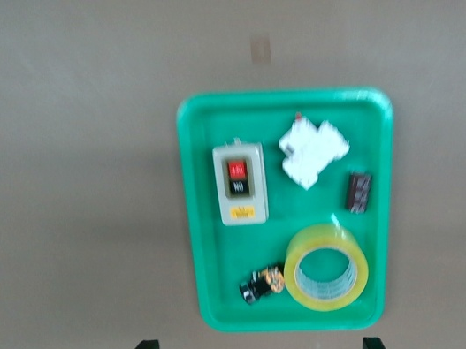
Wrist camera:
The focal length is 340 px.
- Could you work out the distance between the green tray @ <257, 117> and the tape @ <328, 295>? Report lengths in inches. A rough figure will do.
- About 10 in, straight-line.
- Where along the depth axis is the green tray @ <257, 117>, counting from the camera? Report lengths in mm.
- 441 mm.
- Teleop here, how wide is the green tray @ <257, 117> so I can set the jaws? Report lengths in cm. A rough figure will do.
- It measures about 26 cm.
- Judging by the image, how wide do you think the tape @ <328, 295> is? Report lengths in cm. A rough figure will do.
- Something like 11 cm.
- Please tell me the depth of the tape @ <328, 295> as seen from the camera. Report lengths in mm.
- I'd estimate 475 mm.
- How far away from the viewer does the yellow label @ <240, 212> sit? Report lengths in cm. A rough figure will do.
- Maybe 43 cm.
